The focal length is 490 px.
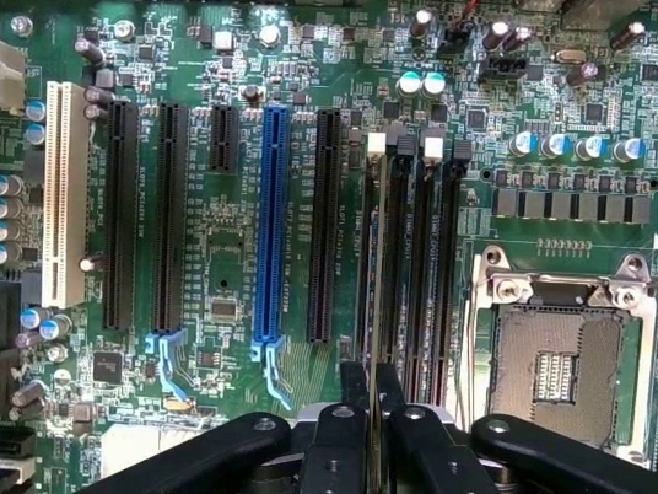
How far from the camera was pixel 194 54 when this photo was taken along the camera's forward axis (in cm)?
19.1

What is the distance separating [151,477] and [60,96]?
0.153 m

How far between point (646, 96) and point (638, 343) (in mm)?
98

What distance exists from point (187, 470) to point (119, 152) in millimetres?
136

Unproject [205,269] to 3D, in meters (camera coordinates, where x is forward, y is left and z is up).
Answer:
(0.197, 0.050, -0.009)

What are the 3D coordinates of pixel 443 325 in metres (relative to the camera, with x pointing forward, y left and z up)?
(0.192, -0.046, -0.031)

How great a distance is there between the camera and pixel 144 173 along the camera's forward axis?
19.4 centimetres

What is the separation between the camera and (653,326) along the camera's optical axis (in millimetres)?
192

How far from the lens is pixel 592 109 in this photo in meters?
0.188

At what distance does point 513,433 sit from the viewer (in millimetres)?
104

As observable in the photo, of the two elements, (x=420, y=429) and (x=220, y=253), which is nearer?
(x=420, y=429)

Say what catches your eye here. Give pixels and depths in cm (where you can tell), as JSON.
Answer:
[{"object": "CPU socket", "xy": [559, 363], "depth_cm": 19.3}, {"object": "ram", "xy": [373, 443]}]

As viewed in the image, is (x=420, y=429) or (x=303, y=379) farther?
(x=303, y=379)

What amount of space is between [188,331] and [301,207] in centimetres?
6.9

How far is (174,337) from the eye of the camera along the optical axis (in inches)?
7.45

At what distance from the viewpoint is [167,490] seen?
0.082 metres

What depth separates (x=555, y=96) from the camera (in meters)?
0.188
